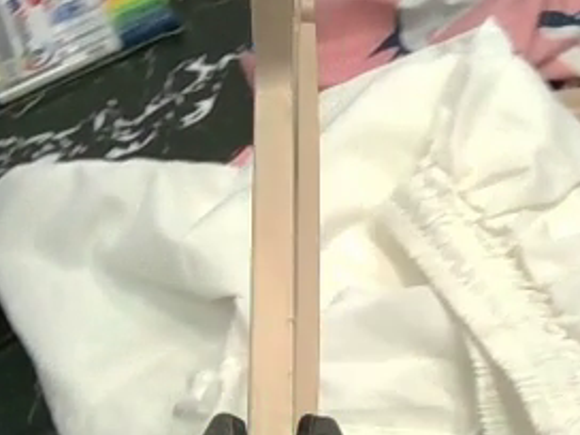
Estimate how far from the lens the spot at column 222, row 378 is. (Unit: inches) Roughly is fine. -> 17
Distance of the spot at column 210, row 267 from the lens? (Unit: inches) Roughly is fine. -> 18
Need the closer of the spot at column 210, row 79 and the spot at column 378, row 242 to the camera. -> spot at column 378, row 242
